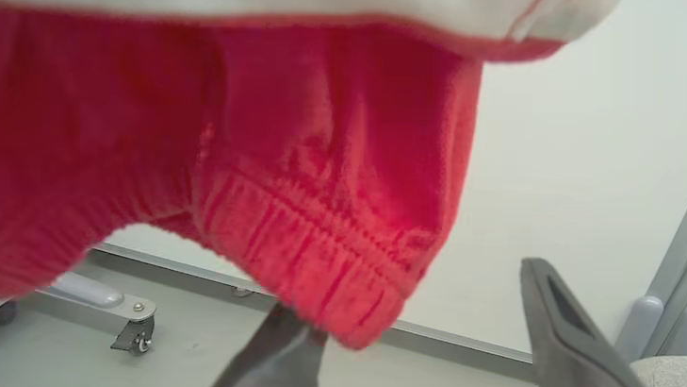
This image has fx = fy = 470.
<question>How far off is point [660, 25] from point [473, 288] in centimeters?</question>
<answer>42.7 cm.</answer>
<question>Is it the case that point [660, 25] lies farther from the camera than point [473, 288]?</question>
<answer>No.</answer>
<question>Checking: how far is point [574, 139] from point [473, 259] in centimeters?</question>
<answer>22.7 cm.</answer>
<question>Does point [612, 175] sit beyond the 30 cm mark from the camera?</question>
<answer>Yes.</answer>
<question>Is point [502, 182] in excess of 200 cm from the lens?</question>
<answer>No.</answer>
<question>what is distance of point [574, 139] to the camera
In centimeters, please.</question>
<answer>57.9 cm.</answer>
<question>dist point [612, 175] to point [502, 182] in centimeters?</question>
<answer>14.4 cm.</answer>
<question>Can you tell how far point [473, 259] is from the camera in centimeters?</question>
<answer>69.0 cm.</answer>
